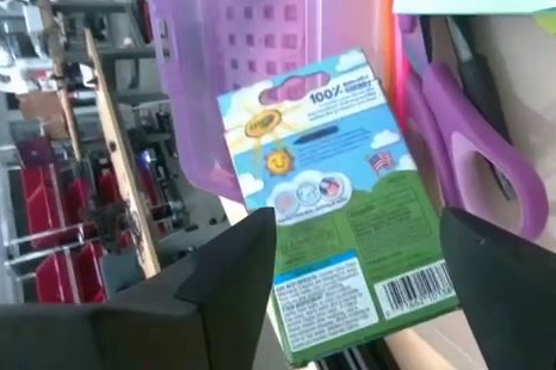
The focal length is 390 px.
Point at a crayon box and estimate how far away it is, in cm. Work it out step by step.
Location: (334, 198)
Opposite edges: (288, 73), (378, 337)
Size in pixels = sqrt((378 - 288)**2 + (337 - 73)**2) = 279 px
Actual size ~ 11.2 cm
Distance from the camera = focal length * actual size / size in pixels = 390 * 11.2 / 279 = 15.7 cm
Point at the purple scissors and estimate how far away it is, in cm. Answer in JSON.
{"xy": [473, 152], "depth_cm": 14.4}
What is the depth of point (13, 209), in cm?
374.9
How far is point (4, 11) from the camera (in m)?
3.82
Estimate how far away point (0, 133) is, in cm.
400.0
